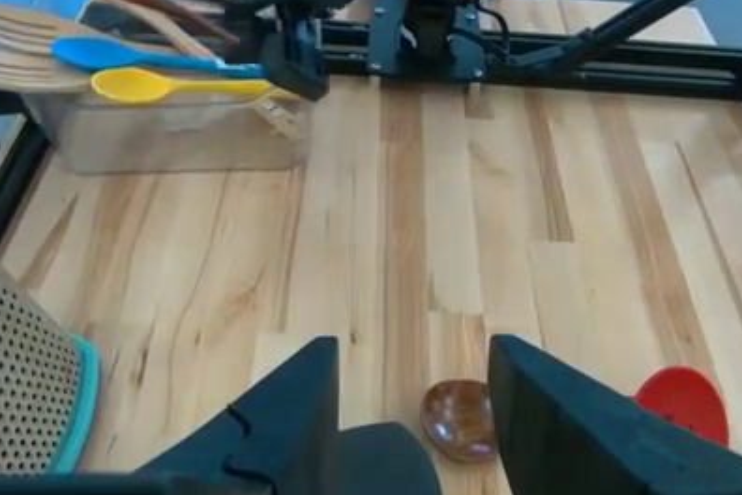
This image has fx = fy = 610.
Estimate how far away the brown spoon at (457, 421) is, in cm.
40.2
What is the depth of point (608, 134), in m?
0.62
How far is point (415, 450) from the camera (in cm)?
38.1
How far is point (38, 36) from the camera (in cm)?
49.6
